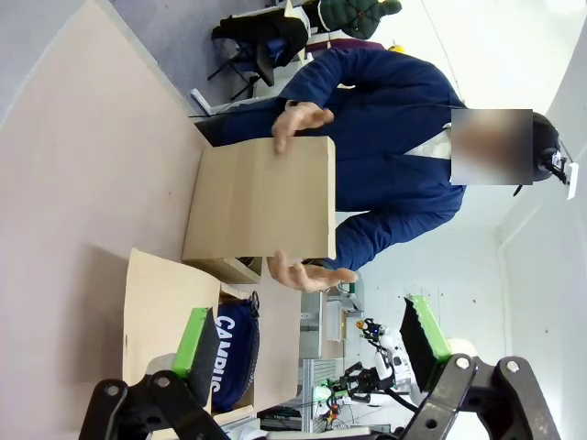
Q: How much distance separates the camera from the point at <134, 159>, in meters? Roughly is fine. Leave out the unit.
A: 0.47
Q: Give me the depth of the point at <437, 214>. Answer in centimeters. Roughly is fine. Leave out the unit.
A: 77
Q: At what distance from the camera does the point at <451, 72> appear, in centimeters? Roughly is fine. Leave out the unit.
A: 247
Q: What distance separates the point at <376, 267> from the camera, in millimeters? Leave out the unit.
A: 3594
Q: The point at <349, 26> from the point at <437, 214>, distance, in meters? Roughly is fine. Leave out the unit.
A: 2.08
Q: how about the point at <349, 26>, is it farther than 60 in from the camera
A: yes
